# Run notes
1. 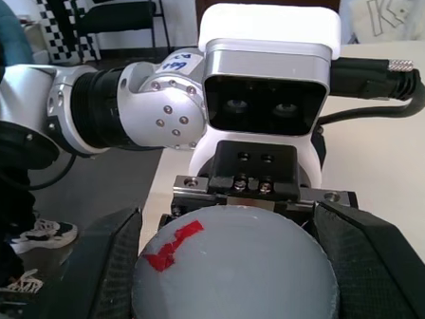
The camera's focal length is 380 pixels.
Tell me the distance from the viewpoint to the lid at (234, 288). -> 7.9 centimeters
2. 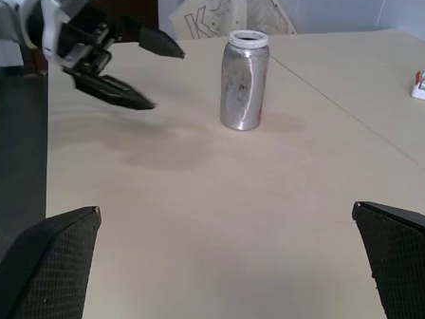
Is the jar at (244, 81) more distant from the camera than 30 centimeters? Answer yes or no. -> yes
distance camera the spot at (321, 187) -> 37.4 centimeters
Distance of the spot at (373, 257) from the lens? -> 9.3 centimeters
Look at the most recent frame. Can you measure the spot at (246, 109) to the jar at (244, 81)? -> 3.5 centimeters
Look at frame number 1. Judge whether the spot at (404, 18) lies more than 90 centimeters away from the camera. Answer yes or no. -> yes
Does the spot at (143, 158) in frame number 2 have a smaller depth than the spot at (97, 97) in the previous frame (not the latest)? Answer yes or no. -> no
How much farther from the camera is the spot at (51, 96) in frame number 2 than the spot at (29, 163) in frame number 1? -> 22.0 centimeters
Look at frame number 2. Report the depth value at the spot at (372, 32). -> 84.4 centimeters
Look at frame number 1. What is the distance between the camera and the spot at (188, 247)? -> 8.8 centimeters
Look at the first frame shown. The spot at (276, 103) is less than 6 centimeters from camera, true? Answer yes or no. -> no
